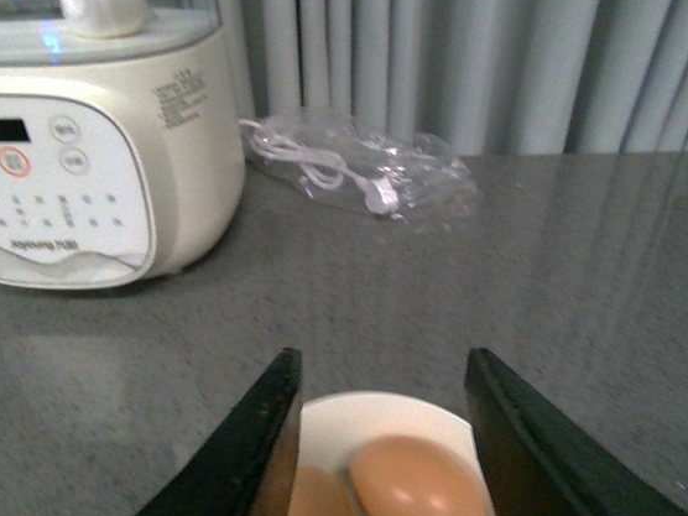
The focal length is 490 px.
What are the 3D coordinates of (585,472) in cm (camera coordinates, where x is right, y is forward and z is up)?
(3.2, 6.6, -2.9)

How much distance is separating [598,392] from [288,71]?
0.43m

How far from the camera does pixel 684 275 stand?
0.38m

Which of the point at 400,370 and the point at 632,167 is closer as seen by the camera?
the point at 400,370

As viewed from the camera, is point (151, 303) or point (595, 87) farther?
point (595, 87)

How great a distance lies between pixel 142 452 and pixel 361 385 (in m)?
0.12

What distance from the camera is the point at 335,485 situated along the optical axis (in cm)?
19.3

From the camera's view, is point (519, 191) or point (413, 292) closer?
point (413, 292)

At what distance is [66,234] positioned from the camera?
317mm

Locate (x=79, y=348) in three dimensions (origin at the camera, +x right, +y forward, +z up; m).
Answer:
(-0.171, 0.315, -0.059)

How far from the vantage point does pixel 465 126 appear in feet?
1.92

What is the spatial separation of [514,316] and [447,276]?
0.202 feet

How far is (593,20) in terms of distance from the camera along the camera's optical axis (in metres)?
0.53

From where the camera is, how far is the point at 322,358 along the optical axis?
30.7 cm

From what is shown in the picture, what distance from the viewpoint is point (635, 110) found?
0.59 metres

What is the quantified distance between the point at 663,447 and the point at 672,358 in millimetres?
75

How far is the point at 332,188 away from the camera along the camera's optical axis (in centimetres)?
49.4

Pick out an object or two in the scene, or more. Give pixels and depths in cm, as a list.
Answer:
- egg [417,490]: 18.6 cm
- white bowl [370,416]: 21.6 cm
